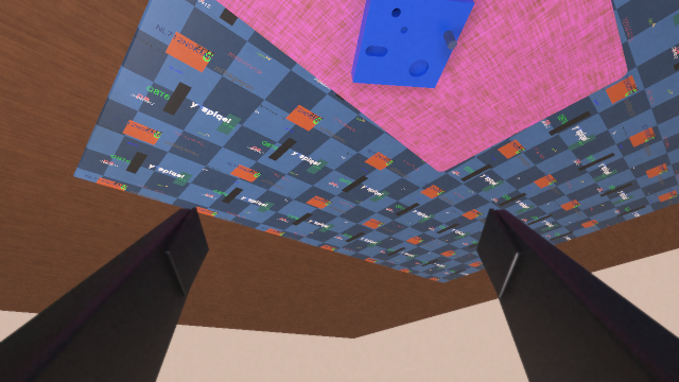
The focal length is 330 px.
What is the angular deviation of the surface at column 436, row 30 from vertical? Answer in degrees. 90
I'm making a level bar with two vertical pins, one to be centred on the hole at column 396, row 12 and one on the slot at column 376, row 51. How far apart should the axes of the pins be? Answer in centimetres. 4.2
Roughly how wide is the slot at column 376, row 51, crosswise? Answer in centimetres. 1.2
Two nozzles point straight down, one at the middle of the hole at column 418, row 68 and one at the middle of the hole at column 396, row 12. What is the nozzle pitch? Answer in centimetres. 7.2
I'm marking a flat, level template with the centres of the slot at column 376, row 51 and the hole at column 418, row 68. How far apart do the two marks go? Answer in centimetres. 5.5
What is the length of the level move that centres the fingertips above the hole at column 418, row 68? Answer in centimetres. 17.2
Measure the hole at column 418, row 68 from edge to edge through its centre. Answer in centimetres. 2.2
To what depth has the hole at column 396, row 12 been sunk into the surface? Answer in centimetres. 1.2
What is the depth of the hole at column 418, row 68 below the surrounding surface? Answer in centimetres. 0.5
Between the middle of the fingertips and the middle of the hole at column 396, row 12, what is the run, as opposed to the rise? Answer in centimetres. 10.3
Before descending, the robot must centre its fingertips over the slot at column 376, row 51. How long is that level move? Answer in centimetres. 12.5
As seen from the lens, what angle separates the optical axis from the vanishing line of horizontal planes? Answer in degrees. 33
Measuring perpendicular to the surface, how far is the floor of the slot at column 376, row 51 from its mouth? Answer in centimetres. 0.6
